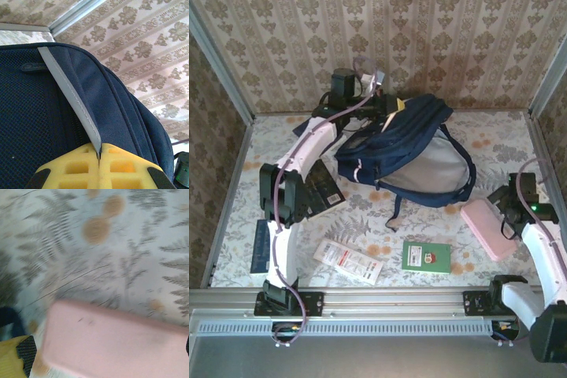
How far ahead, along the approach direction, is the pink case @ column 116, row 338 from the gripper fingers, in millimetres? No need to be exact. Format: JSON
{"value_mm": 61}
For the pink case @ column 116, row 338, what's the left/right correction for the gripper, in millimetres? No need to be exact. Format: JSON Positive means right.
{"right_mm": 8}
